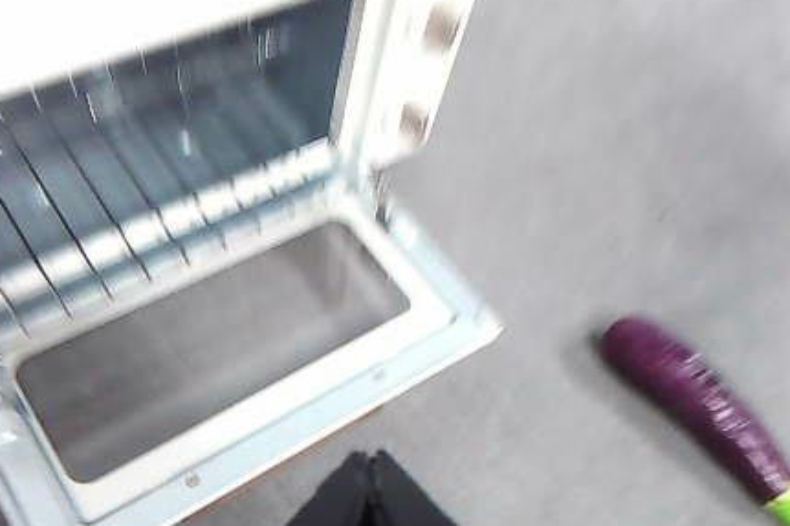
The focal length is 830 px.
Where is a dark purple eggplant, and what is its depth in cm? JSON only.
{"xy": [666, 369], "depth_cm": 52.8}
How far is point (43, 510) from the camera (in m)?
0.411
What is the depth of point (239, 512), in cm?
47.5
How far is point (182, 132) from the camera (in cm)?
56.4
